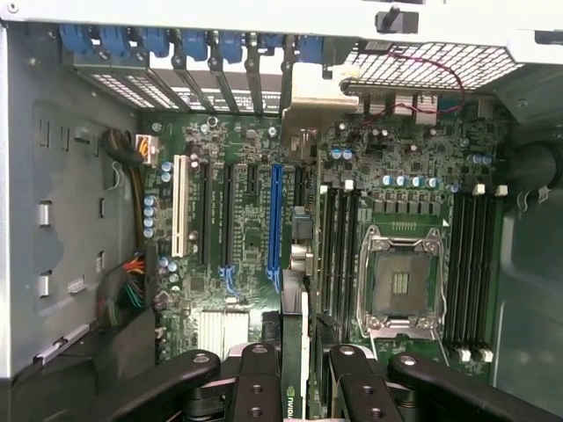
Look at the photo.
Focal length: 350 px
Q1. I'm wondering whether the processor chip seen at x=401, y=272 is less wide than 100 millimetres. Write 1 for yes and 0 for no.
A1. 1

